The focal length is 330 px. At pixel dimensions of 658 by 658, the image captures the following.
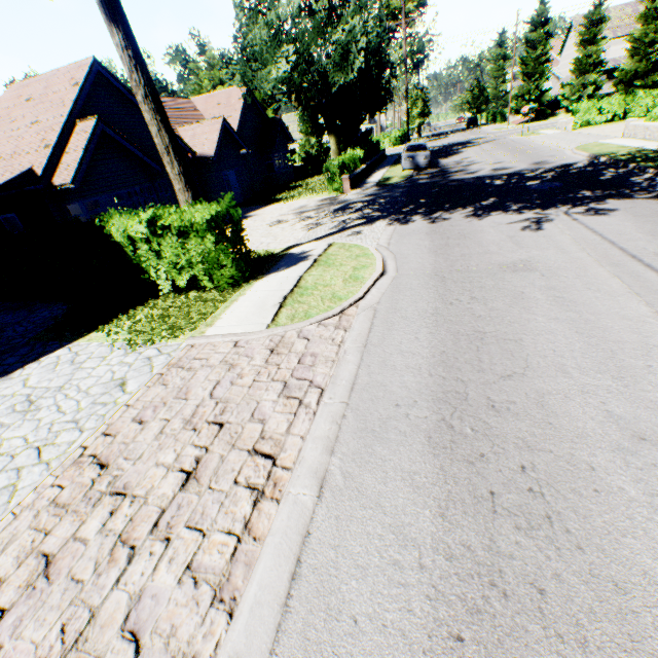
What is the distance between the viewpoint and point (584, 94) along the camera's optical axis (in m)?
40.1

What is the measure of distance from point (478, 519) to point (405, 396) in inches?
65.7

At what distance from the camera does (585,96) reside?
3997 cm

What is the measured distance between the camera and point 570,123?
91.5ft

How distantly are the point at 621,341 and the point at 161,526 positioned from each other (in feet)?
20.1

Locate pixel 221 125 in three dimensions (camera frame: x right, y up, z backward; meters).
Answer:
(-6.96, 13.16, -21.33)

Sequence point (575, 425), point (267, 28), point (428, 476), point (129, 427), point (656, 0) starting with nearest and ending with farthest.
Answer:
1. point (428, 476)
2. point (575, 425)
3. point (129, 427)
4. point (267, 28)
5. point (656, 0)

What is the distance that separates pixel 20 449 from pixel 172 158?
7024 millimetres

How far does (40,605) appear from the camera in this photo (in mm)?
2863

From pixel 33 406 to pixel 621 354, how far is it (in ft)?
29.9

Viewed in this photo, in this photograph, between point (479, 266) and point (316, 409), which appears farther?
point (479, 266)

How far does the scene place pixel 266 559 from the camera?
2900 millimetres

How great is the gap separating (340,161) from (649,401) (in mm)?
18926

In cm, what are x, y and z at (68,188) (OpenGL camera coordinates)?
(-977, 526, -1233)

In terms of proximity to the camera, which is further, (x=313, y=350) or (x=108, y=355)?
(x=108, y=355)

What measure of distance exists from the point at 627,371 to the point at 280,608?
183 inches

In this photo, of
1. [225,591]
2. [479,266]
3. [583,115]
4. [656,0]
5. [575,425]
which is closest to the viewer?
[225,591]

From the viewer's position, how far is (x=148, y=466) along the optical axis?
158 inches

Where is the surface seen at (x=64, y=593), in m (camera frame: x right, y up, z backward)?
(-2.34, -2.34, -2.90)

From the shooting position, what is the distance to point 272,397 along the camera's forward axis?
474 cm

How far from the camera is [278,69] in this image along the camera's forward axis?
2019 cm

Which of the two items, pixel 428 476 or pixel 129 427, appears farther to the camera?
pixel 129 427

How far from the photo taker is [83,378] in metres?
6.19
